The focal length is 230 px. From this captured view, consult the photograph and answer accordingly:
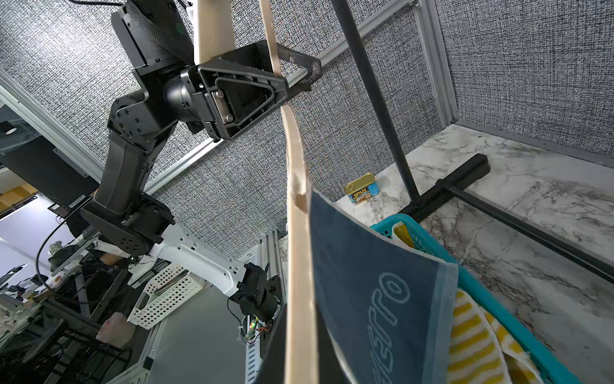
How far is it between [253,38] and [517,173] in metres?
0.720

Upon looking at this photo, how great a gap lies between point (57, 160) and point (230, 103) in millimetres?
874

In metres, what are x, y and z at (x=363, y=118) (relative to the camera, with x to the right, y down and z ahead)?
(0.190, -0.235, 0.774)

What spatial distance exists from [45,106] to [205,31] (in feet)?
2.327

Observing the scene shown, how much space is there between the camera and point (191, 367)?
24.65 inches

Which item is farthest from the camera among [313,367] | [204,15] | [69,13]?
[69,13]

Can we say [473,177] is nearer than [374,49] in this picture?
Yes

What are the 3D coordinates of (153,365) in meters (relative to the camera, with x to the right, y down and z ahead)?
(-0.492, 0.517, 0.714)

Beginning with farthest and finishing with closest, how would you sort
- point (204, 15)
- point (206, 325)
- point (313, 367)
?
point (206, 325) → point (204, 15) → point (313, 367)

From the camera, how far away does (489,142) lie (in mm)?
630

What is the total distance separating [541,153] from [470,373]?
1.658 ft

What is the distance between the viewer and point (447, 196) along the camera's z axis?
56.2 cm

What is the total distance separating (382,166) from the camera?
2.850 ft

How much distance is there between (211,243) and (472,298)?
80.0 cm

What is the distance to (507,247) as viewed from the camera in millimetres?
431

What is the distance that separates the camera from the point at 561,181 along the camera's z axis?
46.3 cm

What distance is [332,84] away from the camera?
70.7 cm

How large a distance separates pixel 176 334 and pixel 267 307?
1.430 feet

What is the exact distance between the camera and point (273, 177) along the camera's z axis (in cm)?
79.6

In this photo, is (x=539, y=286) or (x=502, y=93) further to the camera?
(x=502, y=93)

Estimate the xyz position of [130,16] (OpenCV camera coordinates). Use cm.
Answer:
(-17.9, -16.5, 22.1)

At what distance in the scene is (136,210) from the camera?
0.425 m

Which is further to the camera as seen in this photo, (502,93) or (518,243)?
(502,93)
